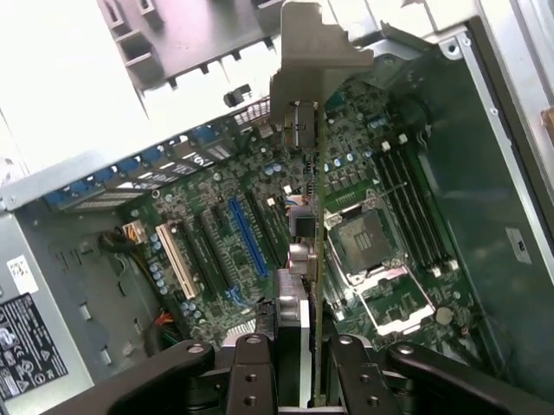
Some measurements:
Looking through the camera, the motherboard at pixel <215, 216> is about 368 millimeters away.
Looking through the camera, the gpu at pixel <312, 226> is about 136 millimeters away.
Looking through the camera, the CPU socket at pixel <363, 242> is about 377 millimeters away.
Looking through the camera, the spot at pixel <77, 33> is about 386 millimeters away.
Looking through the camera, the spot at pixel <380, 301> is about 380 millimeters away.
